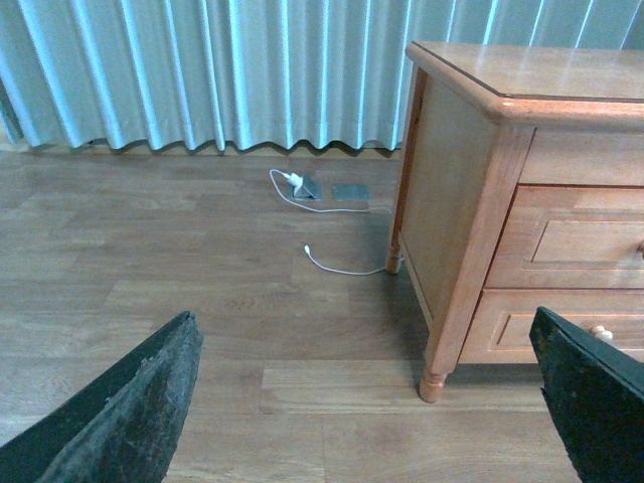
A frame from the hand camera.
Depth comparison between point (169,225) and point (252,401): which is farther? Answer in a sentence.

When point (169,225) and point (252,401) are compared by camera distance, the farther is point (169,225).

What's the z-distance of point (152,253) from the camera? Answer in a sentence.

The estimated depth of point (152,253) from the camera is 1047 millimeters.

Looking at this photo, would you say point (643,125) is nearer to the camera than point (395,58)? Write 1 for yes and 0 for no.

1

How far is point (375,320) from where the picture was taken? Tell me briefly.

The depth of point (375,320) is 866 millimeters.

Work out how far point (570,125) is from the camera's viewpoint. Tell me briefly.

Judging by eye, point (570,125) is 381 millimeters from the camera.

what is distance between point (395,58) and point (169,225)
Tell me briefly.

The estimated distance from point (169,225) to point (395,58) is 988 millimeters.

